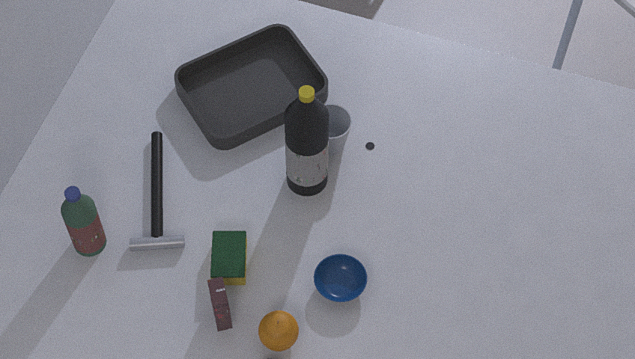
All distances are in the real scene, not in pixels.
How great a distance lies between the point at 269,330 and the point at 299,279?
0.17 m

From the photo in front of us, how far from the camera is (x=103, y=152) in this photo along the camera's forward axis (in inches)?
90.71

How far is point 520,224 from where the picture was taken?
7.265ft

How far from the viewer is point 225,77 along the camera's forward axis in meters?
2.41

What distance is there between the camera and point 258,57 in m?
2.44

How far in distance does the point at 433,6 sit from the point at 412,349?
1.61m

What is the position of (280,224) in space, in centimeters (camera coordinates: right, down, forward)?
(-7.7, 9.4, 221.1)

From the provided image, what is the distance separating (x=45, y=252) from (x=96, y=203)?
14.7cm

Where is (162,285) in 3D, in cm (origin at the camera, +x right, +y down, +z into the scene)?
(-31.2, 21.3, 213.6)

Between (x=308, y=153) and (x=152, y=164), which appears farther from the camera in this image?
(x=152, y=164)

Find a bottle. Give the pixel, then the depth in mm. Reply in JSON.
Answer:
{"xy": [306, 143], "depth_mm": 2079}

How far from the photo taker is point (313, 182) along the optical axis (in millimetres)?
2203

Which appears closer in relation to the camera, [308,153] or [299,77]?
[308,153]

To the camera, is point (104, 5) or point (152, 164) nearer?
point (152, 164)

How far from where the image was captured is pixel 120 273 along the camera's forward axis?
2.15 metres

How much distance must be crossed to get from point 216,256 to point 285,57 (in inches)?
21.69

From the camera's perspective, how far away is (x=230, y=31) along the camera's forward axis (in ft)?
8.15

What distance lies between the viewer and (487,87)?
2.40m
